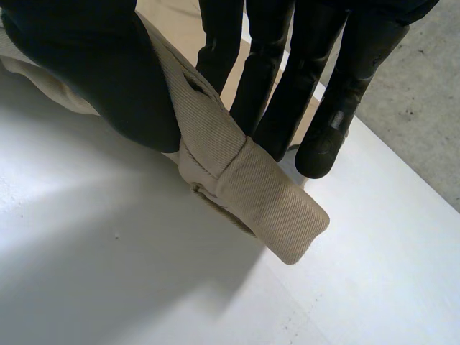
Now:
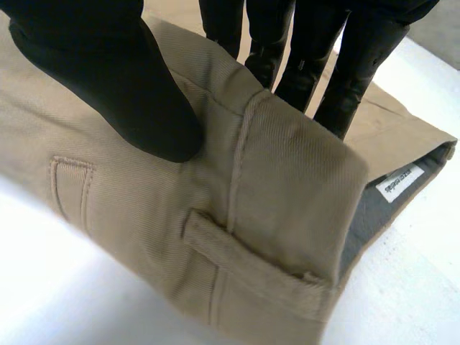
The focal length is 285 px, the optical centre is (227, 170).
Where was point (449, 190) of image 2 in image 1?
[355, 253]
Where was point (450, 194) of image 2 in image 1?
[356, 257]
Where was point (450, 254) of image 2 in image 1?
[353, 334]
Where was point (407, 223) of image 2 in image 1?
[313, 298]
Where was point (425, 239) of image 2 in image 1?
[329, 317]
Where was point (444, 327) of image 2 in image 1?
out of view
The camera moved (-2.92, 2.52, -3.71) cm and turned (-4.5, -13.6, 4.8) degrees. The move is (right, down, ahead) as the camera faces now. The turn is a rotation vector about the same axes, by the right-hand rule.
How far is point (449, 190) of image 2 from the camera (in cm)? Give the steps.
Same point in image 1: (355, 253)
Lens distortion: small
Without the rotation = (355, 253) rotated by (4.5, 13.6, -4.8) degrees = (451, 225)
Shift in y = 225 − 190 = 35 px
Pixels from centre = 225 − 170 = 55 px
Depth = (focal length × move down − pixels from centre × move ahead) ÷ shift = (285 × 2.52 − 55 × (-3.71)) ÷ 35 = (718.2 − (-204.05)) ÷ 35 = 922.25 ÷ 35 = 26.4 cm
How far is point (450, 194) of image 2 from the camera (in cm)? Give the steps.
Same point in image 1: (356, 257)
Lens distortion: small
Without the rotation = (356, 257) rotated by (4.5, 13.6, -4.8) degrees = (453, 229)
Shift in y = 229 − 194 = 35 px
Pixels from centre = 229 − 170 = 59 px
Depth = (focal length × move down − pixels from centre × move ahead) ÷ shift = (285 × 2.52 − 59 × (-3.71)) ÷ 35 = (718.2 − (-218.89)) ÷ 35 = 937.09 ÷ 35 = 26.8 cm
